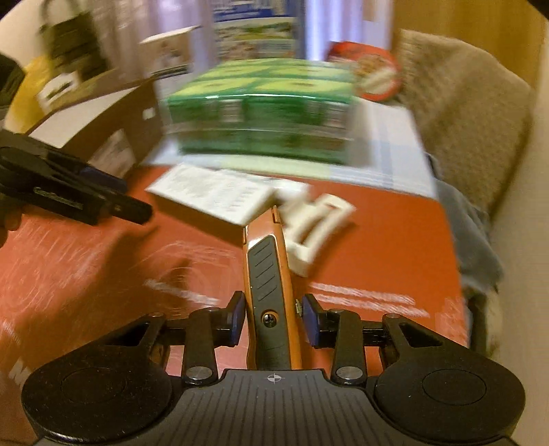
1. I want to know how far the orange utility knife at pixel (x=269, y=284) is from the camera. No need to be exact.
0.14 m
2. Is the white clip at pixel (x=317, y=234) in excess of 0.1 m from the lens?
yep
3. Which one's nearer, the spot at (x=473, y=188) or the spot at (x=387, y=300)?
the spot at (x=387, y=300)
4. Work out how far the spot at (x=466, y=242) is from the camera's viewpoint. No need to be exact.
0.48 m
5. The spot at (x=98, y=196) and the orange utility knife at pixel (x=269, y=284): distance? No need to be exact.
0.11 m
